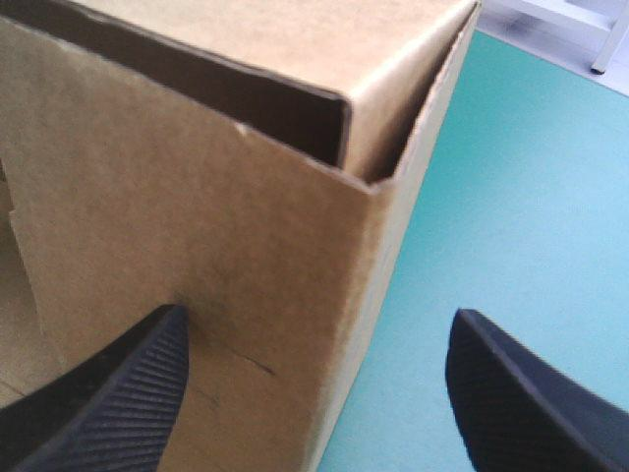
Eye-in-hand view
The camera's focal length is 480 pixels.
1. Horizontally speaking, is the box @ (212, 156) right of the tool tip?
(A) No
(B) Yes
(A)
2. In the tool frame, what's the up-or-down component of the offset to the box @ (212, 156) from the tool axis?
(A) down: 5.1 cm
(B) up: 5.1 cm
(B)
